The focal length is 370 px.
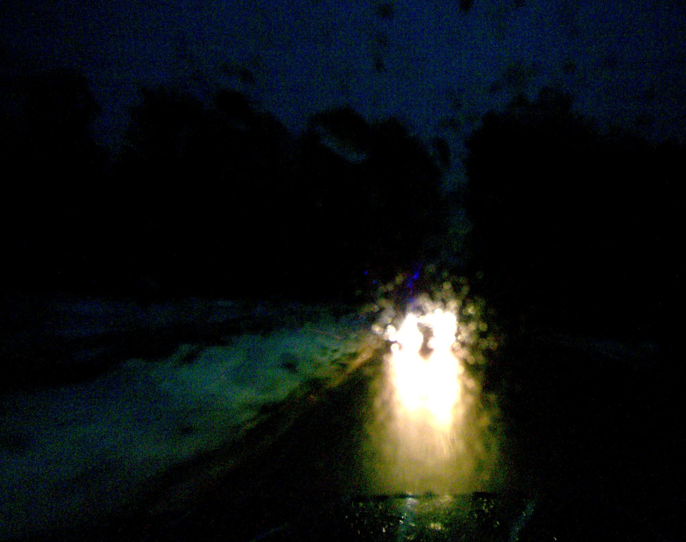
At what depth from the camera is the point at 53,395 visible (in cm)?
431

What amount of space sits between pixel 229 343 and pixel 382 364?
4397 millimetres

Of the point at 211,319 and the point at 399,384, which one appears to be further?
the point at 211,319

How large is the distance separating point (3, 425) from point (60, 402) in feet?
2.05

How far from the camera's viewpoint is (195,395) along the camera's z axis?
5.19 metres

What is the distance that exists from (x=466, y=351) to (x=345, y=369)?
18.0 feet

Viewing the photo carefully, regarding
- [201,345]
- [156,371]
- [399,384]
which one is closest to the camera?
[156,371]

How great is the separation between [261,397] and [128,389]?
165cm

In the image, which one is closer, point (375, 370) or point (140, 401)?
point (140, 401)

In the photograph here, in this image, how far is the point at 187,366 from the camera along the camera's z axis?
20.0 ft

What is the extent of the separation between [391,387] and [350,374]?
166 centimetres

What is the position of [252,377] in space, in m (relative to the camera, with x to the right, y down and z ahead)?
(-1.48, 1.82, 6.46)

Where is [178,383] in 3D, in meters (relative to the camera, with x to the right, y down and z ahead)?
(-2.20, 1.56, 5.42)

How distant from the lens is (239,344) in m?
8.12

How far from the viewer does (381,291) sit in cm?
4955

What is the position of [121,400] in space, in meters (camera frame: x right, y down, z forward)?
(-2.44, 1.48, 4.56)

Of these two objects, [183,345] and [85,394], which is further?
[183,345]

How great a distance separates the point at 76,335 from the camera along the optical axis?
294 inches

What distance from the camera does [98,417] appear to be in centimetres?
411

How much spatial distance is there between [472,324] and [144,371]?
1060 inches

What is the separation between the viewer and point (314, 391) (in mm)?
6800

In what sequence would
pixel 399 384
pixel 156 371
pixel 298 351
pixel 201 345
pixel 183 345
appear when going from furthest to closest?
pixel 298 351 > pixel 399 384 > pixel 201 345 > pixel 183 345 > pixel 156 371

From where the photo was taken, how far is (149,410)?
4490mm
